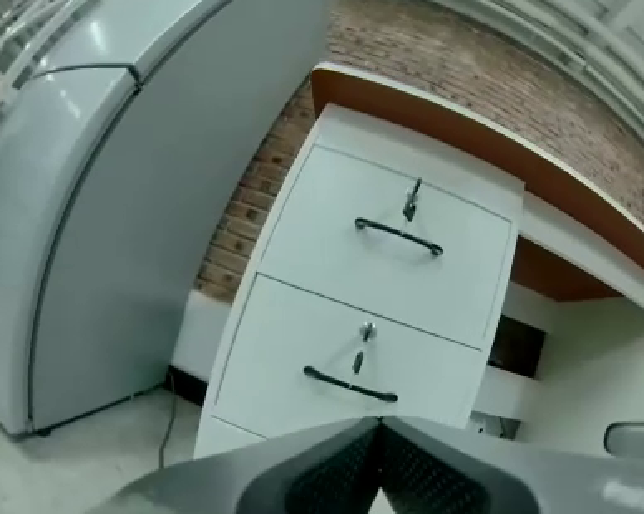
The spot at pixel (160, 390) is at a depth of 704 millimetres.
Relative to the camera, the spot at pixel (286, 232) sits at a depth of 313 millimetres.
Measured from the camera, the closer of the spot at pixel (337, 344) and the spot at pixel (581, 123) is the spot at pixel (337, 344).
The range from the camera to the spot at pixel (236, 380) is 279 millimetres.
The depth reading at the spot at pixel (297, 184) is 326 millimetres.
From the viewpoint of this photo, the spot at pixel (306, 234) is 310 millimetres away.
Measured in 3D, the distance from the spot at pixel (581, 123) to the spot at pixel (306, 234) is 1847 millimetres.
